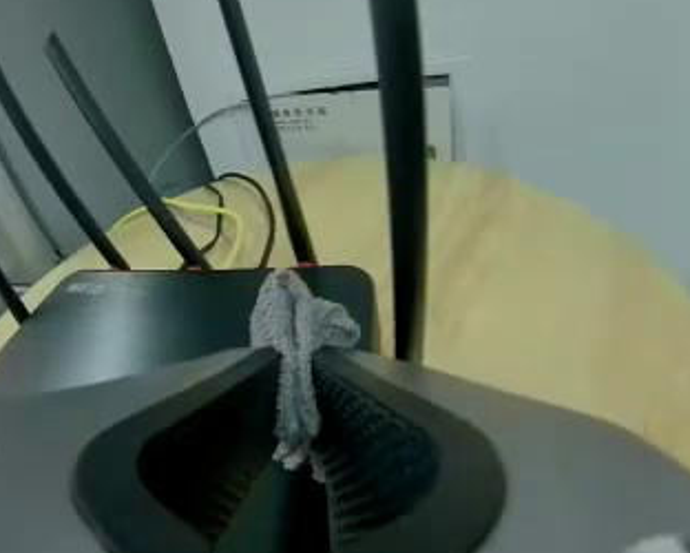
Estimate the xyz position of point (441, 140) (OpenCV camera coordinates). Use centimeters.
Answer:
(11.4, -15.1, 35.6)

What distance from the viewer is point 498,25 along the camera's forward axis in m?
0.27

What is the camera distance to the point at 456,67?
0.32m

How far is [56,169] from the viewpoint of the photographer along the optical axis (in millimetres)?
183

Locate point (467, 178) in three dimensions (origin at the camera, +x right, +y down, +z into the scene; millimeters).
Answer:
(124, -93, 316)

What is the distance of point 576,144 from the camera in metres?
0.34

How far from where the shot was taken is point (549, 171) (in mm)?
374

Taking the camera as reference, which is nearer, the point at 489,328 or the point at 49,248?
the point at 489,328

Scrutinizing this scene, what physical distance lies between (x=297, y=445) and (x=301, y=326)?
0.04m

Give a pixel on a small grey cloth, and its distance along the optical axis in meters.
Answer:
(297, 346), 0.115 meters

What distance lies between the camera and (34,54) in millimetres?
262

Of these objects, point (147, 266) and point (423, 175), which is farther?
point (147, 266)

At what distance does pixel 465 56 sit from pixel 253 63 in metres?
0.28

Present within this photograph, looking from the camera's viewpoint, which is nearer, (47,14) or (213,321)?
(213,321)

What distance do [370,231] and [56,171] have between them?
25.6 centimetres

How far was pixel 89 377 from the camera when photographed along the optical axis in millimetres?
152

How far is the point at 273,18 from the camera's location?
1.047 ft

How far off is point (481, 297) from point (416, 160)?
0.15 metres
